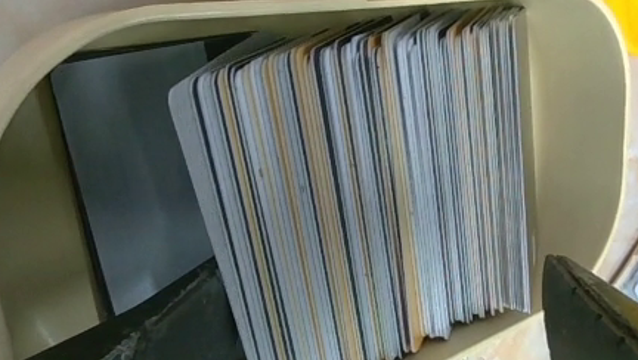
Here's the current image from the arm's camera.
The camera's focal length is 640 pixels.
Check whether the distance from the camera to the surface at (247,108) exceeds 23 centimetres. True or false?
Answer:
false
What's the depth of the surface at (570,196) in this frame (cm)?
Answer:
22.2 centimetres
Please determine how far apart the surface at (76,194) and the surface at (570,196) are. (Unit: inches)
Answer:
6.4 inches
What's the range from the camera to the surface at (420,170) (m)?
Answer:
0.161 metres
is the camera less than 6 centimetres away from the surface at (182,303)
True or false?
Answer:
false
